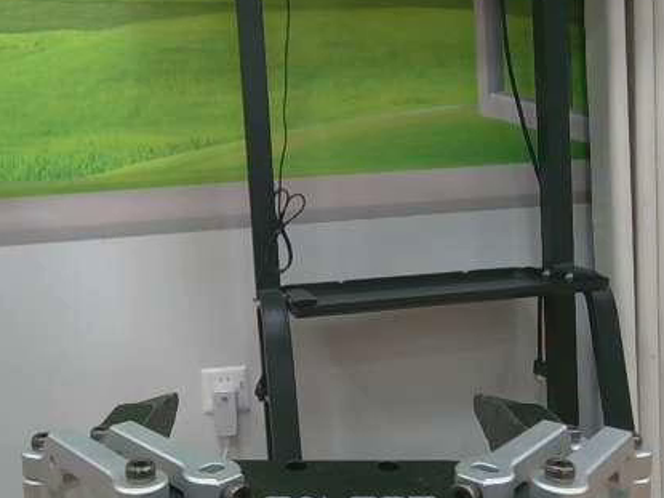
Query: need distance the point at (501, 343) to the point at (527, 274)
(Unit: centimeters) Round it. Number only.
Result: 18
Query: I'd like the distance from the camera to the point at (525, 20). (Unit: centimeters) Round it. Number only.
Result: 120
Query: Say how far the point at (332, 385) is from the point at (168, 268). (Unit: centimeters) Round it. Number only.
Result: 38
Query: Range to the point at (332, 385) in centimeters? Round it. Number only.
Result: 120
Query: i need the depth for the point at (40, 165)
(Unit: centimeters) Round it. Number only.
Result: 109
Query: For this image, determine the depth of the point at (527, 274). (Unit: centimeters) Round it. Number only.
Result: 113
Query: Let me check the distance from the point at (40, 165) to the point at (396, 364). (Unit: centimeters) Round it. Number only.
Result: 75
